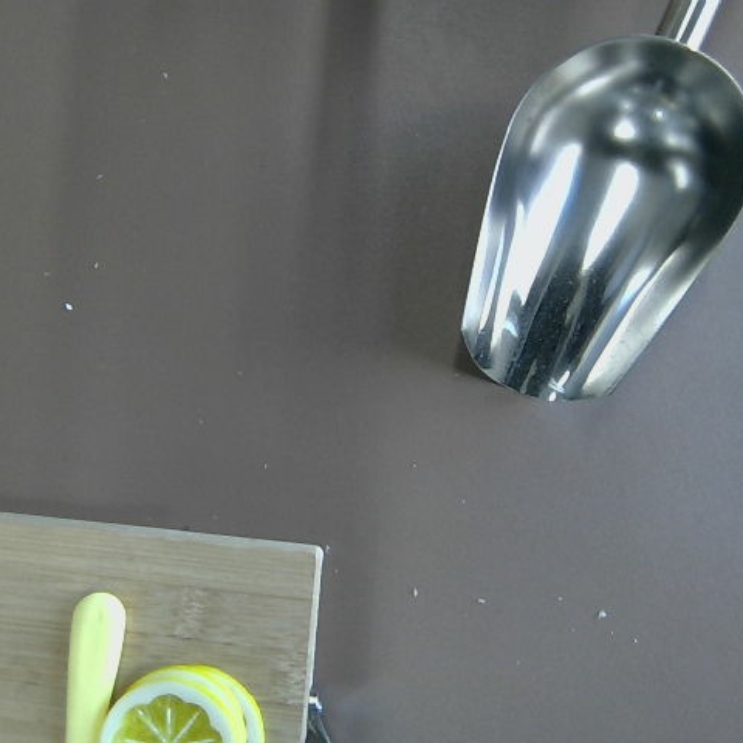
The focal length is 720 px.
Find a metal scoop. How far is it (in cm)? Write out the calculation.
Position in the image: (627, 158)
Edges: (487, 375), (699, 51)
Span in the image = sqrt((699 - 487)**2 + (375 - 51)**2) = 387 px
True span ~ 15.0 cm
Distance from the camera = focal length * true span / span in the image = 720 * 15.0 / 387 = 27.9 cm
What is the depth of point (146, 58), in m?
0.34
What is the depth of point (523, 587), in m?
0.31
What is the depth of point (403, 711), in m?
0.31
